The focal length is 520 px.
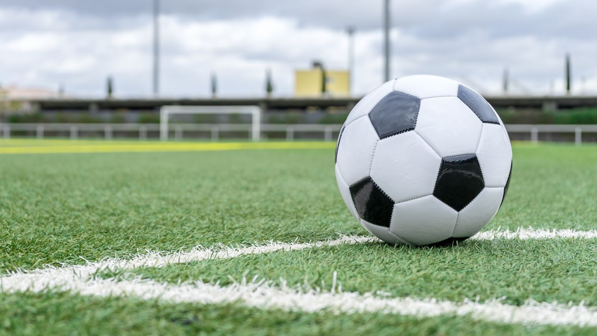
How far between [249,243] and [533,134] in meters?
23.4

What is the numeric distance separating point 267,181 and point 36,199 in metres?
2.44

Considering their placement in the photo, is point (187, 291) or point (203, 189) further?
point (203, 189)

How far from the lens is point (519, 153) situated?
42.9 feet

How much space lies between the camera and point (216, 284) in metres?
1.66

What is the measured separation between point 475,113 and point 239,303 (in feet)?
4.71

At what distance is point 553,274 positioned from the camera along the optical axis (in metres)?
1.85

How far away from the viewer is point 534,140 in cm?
2308

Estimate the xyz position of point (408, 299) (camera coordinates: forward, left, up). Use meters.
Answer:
(1.54, -0.33, -0.39)

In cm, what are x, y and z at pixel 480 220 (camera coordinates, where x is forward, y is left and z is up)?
(233, -82, -23)

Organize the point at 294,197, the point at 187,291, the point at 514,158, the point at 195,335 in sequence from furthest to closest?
the point at 514,158 → the point at 294,197 → the point at 187,291 → the point at 195,335

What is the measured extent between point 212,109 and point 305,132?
5.11m

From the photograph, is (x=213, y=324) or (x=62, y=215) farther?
(x=62, y=215)

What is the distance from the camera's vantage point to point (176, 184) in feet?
17.4

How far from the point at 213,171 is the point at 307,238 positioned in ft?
15.7

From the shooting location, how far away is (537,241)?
2500mm

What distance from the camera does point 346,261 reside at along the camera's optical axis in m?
2.02

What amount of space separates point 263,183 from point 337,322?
415cm

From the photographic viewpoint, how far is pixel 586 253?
7.25 ft

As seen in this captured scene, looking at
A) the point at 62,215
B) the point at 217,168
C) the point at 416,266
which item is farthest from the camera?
the point at 217,168

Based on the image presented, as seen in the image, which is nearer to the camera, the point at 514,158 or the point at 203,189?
the point at 203,189

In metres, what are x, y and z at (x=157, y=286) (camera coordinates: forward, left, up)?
(1.65, 0.45, -0.38)

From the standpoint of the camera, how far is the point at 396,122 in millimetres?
2271
